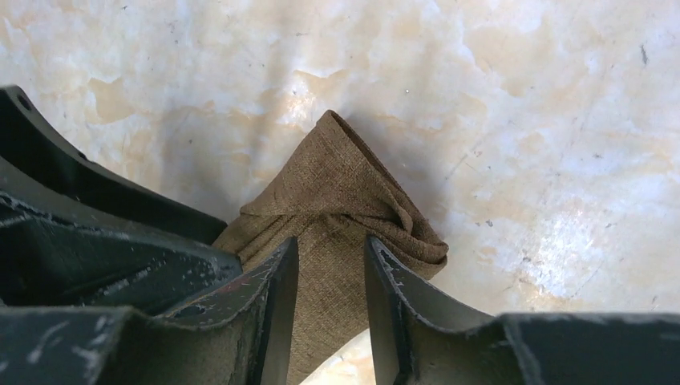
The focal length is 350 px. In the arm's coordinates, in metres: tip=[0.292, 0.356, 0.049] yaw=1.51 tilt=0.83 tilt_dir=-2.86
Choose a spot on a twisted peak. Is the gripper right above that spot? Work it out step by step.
Twisted peak: pixel (337, 176)
Where the gripper would land: (344, 234)
Gap right in the image ≈ -0.001 m
Gap up in the image ≈ 0.028 m
Image right, in the arm's axes = (cos(yaw), sin(yaw)) = (cos(1.51), sin(1.51)) = (0.061, 0.998)
Image up, in the arm's axes = (-sin(yaw), cos(yaw)) = (-0.998, 0.061)
Move = gap right · image right + gap up · image up = -0.001 · (0.061, 0.998) + 0.028 · (-0.998, 0.061) = (-0.028, 0.001) m
New position = tip + move = (0.292, 0.356) + (-0.028, 0.001) = (0.264, 0.357) m
Distance to move = √((-0.028)² + 0.001²) = 0.028 m
Lined up (within 0.02 m)? 0.028 ≥ 0.02, so no
